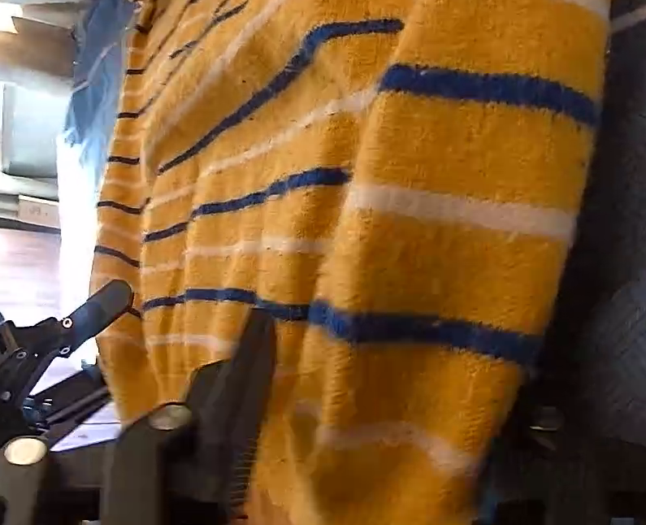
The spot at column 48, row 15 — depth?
It's 0.530 m away.
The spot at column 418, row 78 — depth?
It's 0.076 m away.
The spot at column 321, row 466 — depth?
It's 0.093 m away.
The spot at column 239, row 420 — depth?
It's 0.091 m away.
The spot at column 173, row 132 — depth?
It's 0.210 m away.
